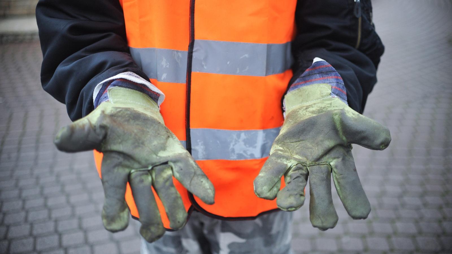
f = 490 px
Question: Quick check: width of the dirty work glove located at 137,161, in cm?
Answer: 11.9cm

Question: Quick check: width of the glove thumb located at 80,136, in cm?
Answer: 4.0cm

Question: Quick check: width of the glove finger located at 114,193, in cm?
Answer: 2.8cm

Question: Give the true size of the glove finger located at 114,193 along its longest axis. In cm, please.
Answer: 10.6cm

